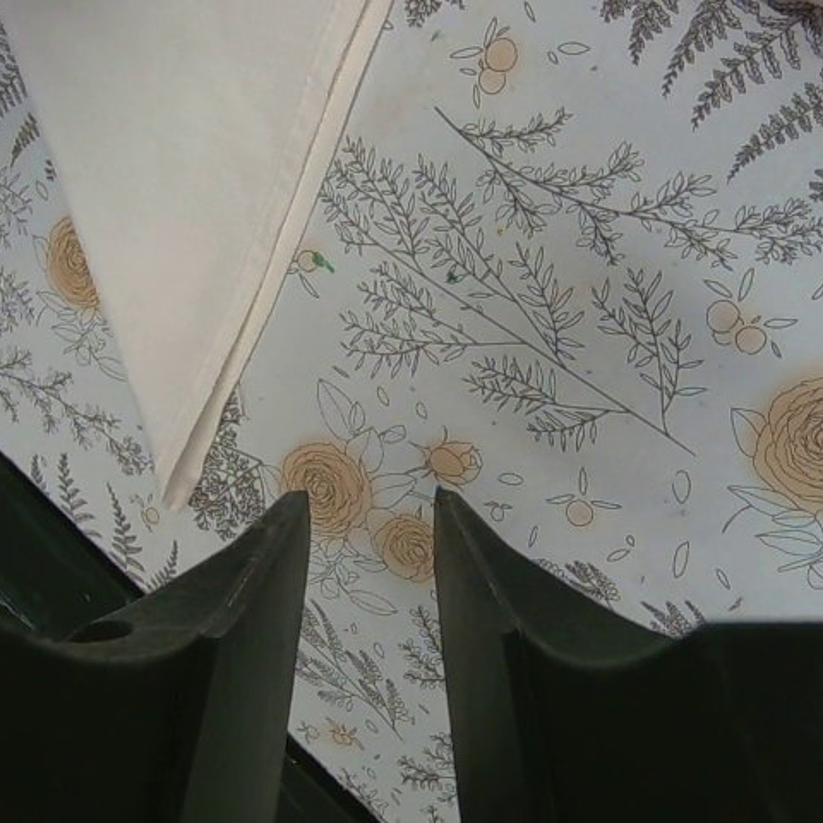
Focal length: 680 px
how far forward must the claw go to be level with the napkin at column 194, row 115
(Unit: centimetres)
Around 16.9 cm forward.
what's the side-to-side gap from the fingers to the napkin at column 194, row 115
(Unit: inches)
Approximately 2.7 in left.
